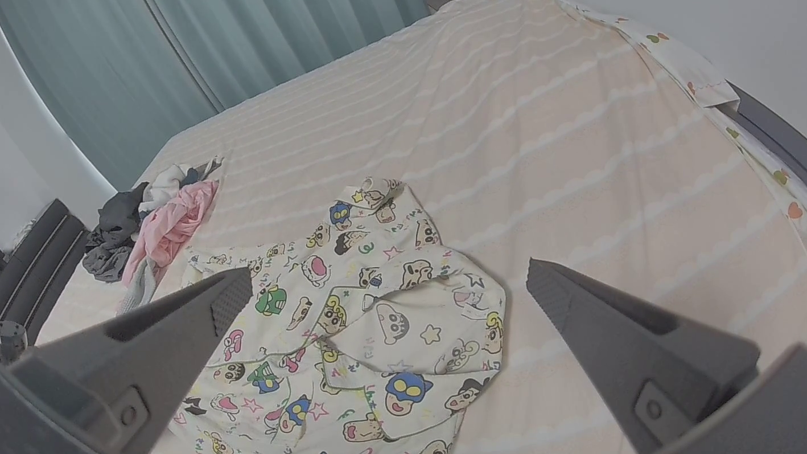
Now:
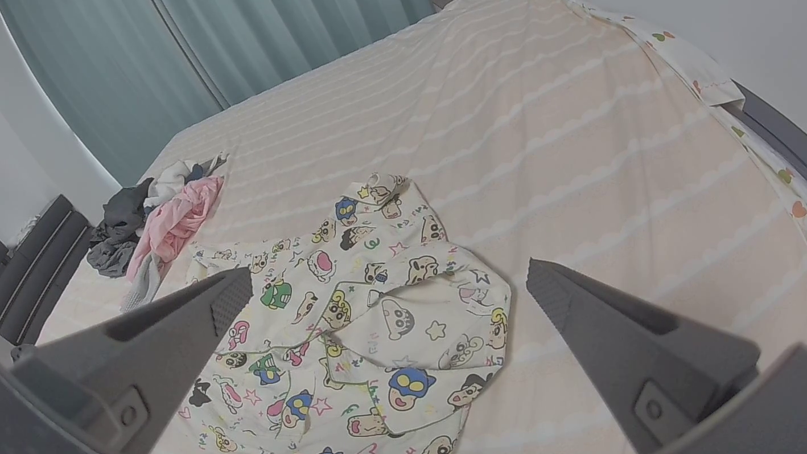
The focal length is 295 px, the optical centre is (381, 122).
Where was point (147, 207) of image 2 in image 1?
[142, 212]
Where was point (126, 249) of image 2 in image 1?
[121, 254]
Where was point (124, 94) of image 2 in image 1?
[119, 97]
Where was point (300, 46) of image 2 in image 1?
[294, 50]
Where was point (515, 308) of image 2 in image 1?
[510, 312]
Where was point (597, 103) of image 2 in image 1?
[591, 106]
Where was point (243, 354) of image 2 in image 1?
[238, 364]
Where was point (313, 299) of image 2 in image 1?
[308, 305]
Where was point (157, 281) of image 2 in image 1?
[152, 286]
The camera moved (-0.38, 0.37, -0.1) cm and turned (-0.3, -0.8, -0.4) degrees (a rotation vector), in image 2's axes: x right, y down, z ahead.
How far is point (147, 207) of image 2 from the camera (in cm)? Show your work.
Same point in image 1: (142, 212)
Lens distortion: too large to triangulate
Depth by eye ≈ 64.1 cm
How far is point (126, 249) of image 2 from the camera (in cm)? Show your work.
Same point in image 1: (121, 254)
Lens distortion: too large to triangulate
Depth by eye ≈ 64.9 cm
